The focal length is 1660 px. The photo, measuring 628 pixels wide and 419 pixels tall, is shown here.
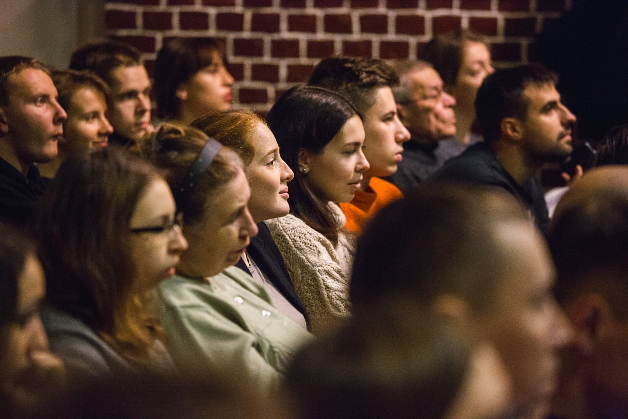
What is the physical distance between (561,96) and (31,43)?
249cm

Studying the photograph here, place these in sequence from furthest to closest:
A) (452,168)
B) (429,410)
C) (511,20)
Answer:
(511,20) → (452,168) → (429,410)

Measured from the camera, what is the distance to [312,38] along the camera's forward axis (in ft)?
24.3

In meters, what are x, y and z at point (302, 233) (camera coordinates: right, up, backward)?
(-0.03, -0.06, -4.55)

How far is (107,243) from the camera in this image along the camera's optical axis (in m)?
2.67

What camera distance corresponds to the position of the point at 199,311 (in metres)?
3.15

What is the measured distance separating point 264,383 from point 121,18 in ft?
14.5

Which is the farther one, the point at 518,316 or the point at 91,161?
the point at 91,161

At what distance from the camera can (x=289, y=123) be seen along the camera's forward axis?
15.9 ft

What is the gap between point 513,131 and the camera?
667cm

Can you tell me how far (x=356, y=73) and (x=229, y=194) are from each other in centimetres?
249

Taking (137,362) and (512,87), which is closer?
(137,362)

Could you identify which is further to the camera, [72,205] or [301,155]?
[301,155]

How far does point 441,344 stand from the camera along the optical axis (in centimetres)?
157

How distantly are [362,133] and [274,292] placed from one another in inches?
35.2

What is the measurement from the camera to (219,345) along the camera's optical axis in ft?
10.3

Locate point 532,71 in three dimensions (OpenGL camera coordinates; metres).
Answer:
(0.89, 0.56, -6.75)

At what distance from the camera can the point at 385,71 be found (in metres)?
5.82

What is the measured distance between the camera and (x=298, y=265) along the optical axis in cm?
450

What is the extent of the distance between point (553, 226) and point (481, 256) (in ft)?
2.77

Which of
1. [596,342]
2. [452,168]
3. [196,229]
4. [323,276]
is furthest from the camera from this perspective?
[452,168]

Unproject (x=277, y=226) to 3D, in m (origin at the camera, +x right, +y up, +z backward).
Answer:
(-0.10, -0.05, -4.61)

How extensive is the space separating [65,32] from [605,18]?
2373mm
